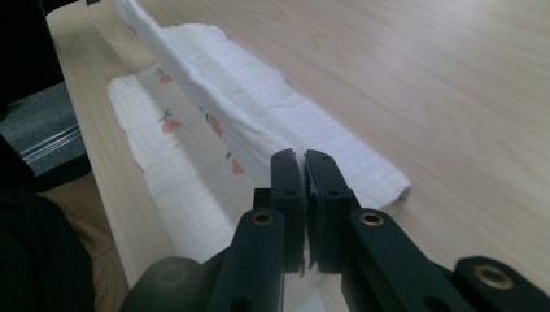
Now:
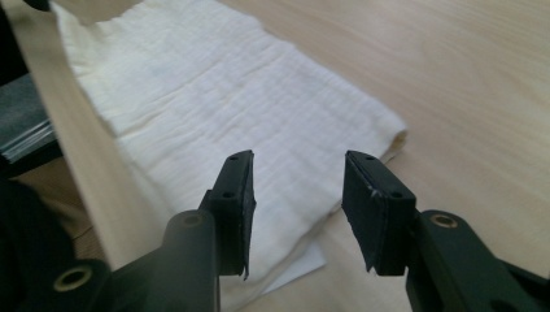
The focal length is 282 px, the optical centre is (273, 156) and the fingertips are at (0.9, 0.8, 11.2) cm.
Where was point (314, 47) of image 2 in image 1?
[330, 100]
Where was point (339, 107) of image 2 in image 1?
[349, 159]
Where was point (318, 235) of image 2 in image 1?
[320, 283]
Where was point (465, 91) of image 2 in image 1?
[463, 156]
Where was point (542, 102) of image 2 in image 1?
[534, 174]
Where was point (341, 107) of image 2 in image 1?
[352, 160]
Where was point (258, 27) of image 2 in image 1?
[280, 78]
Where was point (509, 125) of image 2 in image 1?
[502, 194]
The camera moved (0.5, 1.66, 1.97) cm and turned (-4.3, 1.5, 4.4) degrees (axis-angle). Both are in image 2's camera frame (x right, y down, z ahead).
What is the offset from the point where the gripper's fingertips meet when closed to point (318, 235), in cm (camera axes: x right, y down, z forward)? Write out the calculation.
Same point in image 1: (320, 283)
Lens distortion: small
Without the rotation = (320, 283) rotated by (4.3, -1.5, -4.4) degrees = (320, 254)
Parallax in y = 254 - 235 = 19 px
Pixels from centre = 254 - 156 = 98 px
Depth = (focal length · move down - pixels from centre · move ahead) / parallax = (282 · 1.66 - 98 · 1.97) / 19 = (468.12 - 193.06) / 19 = 275.06 / 19 = 14.5 cm
Right of the camera = (x - centre x) · depth / focal length = (318 - 273) · 14.5 / 282 = 2.3 cm
Down from the camera = (y - centre y) · depth / focal length = (235 - 156) · 14.5 / 282 = 4.1 cm
From the fingertips = (right, down, depth) - fingertips = (2.3, 4.1, 14.5) - (0.9, 0.8, 11.2) = (1.4, 3.3, 3.3) cm
If I closed now, would that point be between the fingertips? no
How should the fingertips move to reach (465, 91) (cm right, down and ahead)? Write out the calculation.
Same point in image 1: (463, 156)
Lens distortion: small
Without the rotation = (463, 156) rotated by (4.3, -1.5, -4.4) degrees = (452, 121)
Parallax in y = 121 - 91 = 30 px
Pixels from centre = 121 - 156 = -35 px
Depth = (focal length · move down - pixels from centre · move ahead) / parallax = (282 · 1.66 - (-35) · 1.97) / 30 = (468.12 - (-68.95)) / 30 = 537.07 / 30 = 17.9 cm
Right of the camera = (x - centre x) · depth / focal length = (465 - 273) · 17.9 / 282 = 12.2 cm
Down from the camera = (y - centre y) · depth / focal length = (91 - 156) · 17.9 / 282 = -4.1 cm
From the fingertips = (right, down, depth) - fingertips = (12.2, -4.1, 17.9) - (0.9, 0.8, 11.2) = (11.3, -4.9, 6.7) cm
If I closed now, would that point be between the fingertips? no
